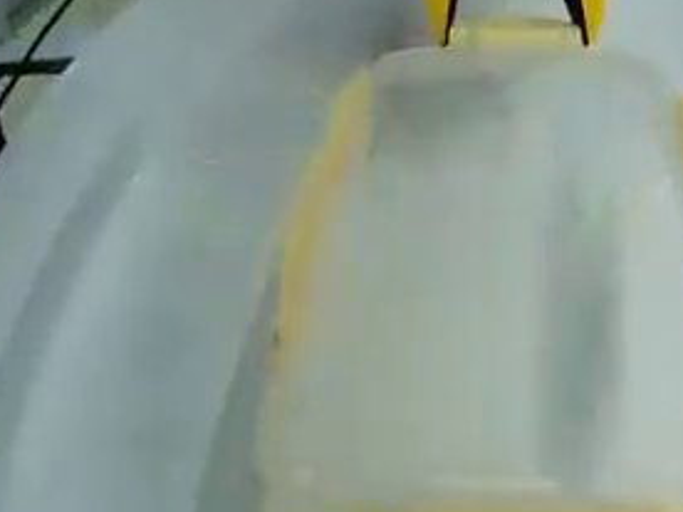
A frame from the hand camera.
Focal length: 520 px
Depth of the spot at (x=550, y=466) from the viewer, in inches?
Somewhere near 6.5 in.
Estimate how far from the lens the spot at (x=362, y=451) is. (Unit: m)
Roughly 0.183 m from the viewpoint.
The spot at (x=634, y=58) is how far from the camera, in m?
Depth: 0.310 m.
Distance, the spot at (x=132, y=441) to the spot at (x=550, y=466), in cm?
Approximately 17.1 cm.
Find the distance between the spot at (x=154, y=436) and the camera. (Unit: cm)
Maybe 20.3 cm.
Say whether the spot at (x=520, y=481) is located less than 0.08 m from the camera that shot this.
No.
